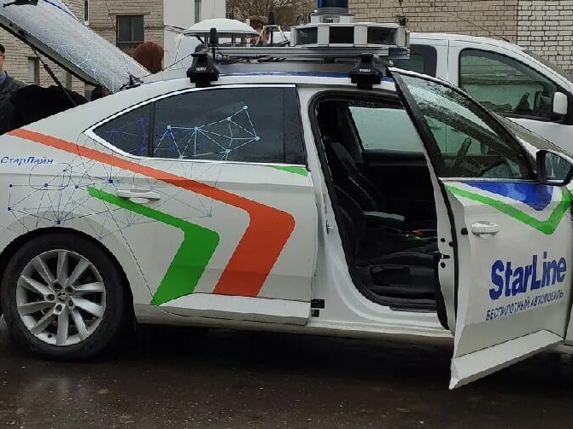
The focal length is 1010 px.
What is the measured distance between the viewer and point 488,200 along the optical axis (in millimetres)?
4712

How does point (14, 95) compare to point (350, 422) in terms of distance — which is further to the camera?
point (14, 95)

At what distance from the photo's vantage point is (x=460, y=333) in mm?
4580

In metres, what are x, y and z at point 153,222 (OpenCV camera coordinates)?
(-0.69, 0.04, 5.19)

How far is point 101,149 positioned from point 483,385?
2355 millimetres

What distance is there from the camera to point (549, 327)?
4.91 meters

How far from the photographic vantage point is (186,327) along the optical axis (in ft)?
19.8

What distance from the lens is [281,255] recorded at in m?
5.08

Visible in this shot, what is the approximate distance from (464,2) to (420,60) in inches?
340

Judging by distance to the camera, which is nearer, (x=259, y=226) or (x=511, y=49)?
(x=259, y=226)

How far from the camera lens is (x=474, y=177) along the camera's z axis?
4817 mm

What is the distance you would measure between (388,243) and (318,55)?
4.09 feet

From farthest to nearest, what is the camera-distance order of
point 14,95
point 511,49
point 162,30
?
1. point 162,30
2. point 511,49
3. point 14,95

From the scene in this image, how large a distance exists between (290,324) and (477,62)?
416cm

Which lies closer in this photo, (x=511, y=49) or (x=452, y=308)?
(x=452, y=308)

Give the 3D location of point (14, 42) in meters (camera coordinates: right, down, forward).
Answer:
(-9.19, -5.83, 33.34)

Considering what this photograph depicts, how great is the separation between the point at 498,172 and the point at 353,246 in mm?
898

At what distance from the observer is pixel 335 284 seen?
5102mm

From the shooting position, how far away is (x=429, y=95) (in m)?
5.22

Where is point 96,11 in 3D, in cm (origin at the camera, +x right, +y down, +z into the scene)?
(-891, -955, 4647)

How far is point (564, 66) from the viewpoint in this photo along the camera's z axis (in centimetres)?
1693

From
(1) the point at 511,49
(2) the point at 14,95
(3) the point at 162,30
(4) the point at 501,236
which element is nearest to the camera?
(4) the point at 501,236

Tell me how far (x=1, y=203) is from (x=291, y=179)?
160 centimetres
